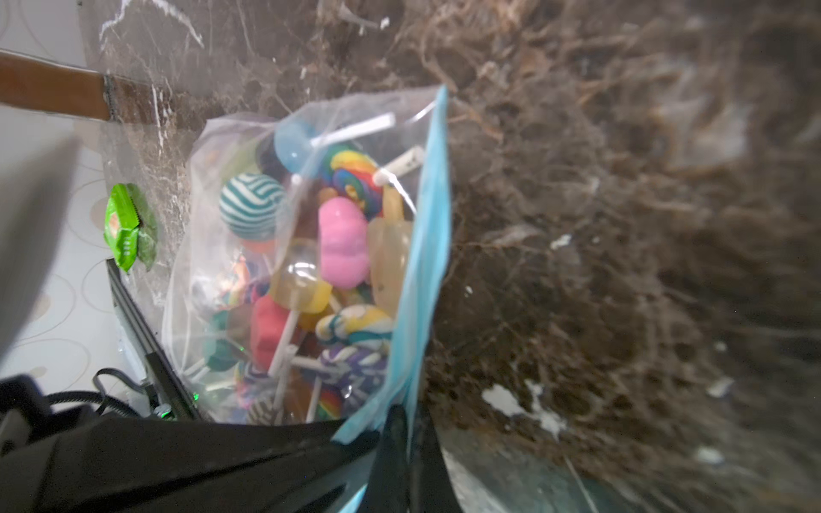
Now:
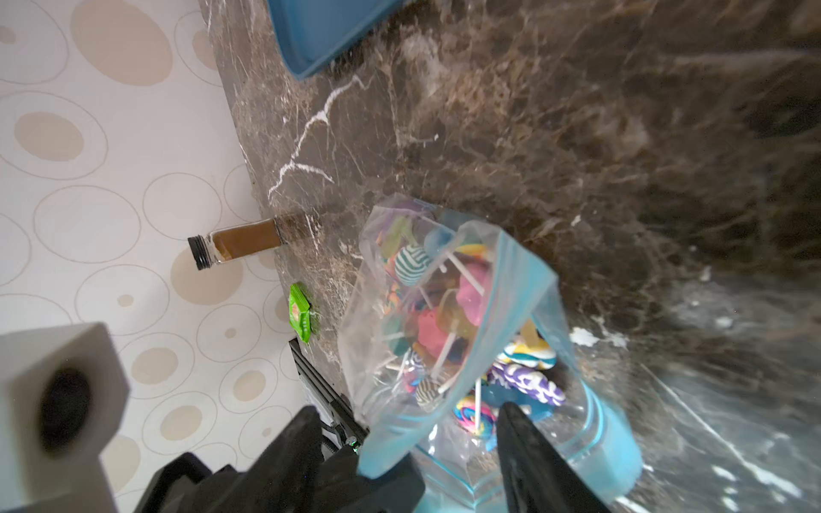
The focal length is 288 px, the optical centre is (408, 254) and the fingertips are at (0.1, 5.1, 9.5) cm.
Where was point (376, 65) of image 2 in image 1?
out of view
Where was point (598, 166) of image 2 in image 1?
[634, 170]
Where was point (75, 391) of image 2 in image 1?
out of view
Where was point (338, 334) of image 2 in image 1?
[171, 274]
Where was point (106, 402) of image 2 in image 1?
out of view
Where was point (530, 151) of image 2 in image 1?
[532, 104]
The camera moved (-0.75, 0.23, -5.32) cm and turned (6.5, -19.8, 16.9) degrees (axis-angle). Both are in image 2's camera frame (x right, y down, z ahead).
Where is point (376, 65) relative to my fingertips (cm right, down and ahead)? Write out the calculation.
Same point in image 1: out of view, so can't triangulate
Estimated depth ≈ 16.0 cm
Right of the camera ≈ -1.8 cm
Down from the camera ≈ -9.8 cm
Offset = (right, down, depth) - fingertips = (-1.8, -9.8, 16.0) - (0.1, 5.1, 9.5) = (-1.9, -14.9, 6.5) cm
If I closed now, would that point be between the fingertips? no
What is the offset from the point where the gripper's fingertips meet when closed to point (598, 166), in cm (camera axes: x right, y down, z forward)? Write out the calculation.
Same point in image 1: (634, 170)
Lens distortion: small
With the camera's turn undone = (634, 170) rotated by (-6.5, 19.8, -16.9) degrees = (792, 75)
Parallax in x = 792 - 598 = 194 px
Pixels from centre = 792 - 408 = 384 px
Depth = (focal length × move right - pixels from centre × move ahead) / parallax = (288 × (-0.75) - 384 × (-5.32)) / 194 = (-216 - (-2042.88)) / 194 = 1826.88 / 194 = 9.4 cm
Right of the camera ≈ 6.2 cm
Down from the camera ≈ -2.7 cm
Offset = (right, down, depth) - fingertips = (6.2, -2.7, 9.4) - (0.1, 5.1, 9.5) = (6.1, -7.8, -0.1) cm
If I closed now, would that point be between the fingertips? no
